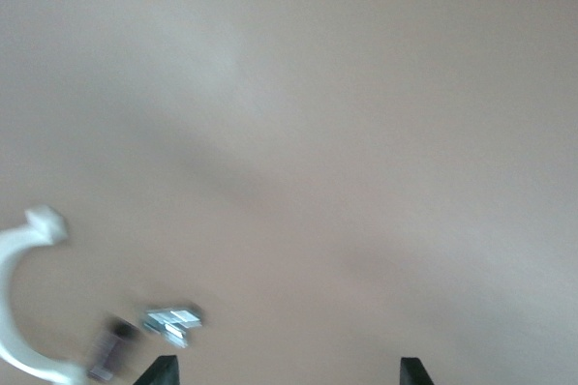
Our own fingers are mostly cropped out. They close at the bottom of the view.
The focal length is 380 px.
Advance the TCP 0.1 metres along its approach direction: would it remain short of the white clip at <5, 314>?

Yep

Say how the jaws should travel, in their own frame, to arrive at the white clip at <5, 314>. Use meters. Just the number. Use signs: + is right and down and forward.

[-0.335, 0.048, 0.249]

